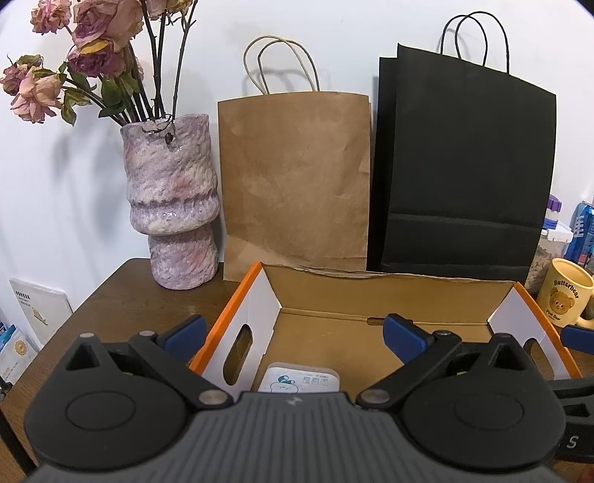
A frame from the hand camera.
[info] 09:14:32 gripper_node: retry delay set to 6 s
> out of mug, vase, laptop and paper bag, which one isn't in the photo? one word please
laptop
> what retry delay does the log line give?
the retry delay is 6 s.
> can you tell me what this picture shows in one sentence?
a dark gripper is in front of an open cardboard box on a wooden table, with two paper bags, a vase of flowers and a yellow mug around it.
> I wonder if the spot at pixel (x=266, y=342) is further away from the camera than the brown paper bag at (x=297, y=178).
Nope.
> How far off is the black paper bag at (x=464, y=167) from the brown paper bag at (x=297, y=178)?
About 210mm.
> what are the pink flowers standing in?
the pink flowers are in a marbled vase.
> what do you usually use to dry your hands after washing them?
a towel
